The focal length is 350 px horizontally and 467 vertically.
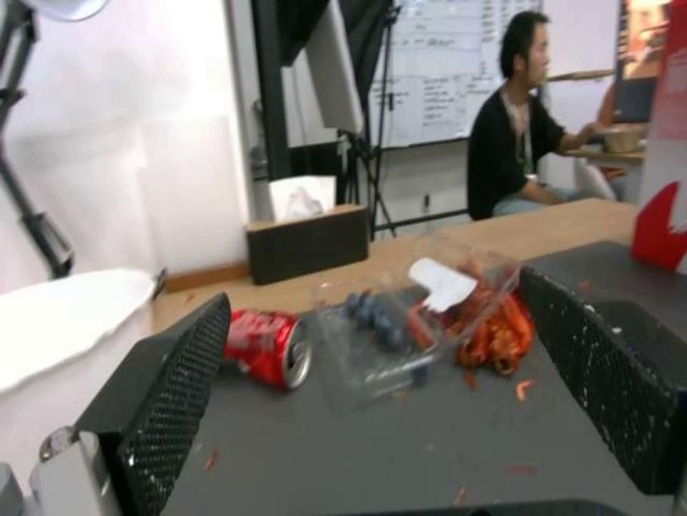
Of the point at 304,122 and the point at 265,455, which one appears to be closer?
the point at 265,455

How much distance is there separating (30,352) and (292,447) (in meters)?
0.31

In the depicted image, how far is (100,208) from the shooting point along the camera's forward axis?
631mm

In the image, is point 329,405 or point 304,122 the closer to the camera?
point 329,405

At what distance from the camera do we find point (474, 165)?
1946 mm

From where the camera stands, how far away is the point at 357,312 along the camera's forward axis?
17.65 inches

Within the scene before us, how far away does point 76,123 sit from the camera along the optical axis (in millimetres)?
598

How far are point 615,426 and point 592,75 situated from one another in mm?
3410

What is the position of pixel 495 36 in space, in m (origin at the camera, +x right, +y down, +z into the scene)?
(1.164, -1.290, 2.641)

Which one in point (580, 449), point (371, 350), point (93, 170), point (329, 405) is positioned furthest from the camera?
point (93, 170)

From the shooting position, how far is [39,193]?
60.2cm

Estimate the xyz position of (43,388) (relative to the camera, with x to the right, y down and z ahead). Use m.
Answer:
(-0.212, 0.067, 0.243)

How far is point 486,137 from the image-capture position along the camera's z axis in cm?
185.5

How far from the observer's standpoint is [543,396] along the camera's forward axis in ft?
1.01

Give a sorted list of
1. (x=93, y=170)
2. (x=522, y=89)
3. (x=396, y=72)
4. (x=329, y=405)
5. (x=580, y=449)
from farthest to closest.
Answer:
(x=396, y=72)
(x=522, y=89)
(x=93, y=170)
(x=329, y=405)
(x=580, y=449)

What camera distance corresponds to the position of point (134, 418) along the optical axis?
0.07m

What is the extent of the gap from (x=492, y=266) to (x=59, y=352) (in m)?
0.50

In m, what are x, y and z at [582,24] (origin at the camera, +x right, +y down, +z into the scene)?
(1.928, -1.428, 2.773)

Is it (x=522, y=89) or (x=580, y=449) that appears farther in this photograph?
(x=522, y=89)

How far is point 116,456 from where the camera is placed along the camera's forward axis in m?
0.07

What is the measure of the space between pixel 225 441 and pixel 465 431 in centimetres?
20.5

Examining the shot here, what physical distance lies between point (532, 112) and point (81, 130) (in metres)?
2.04

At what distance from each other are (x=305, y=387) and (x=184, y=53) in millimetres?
518
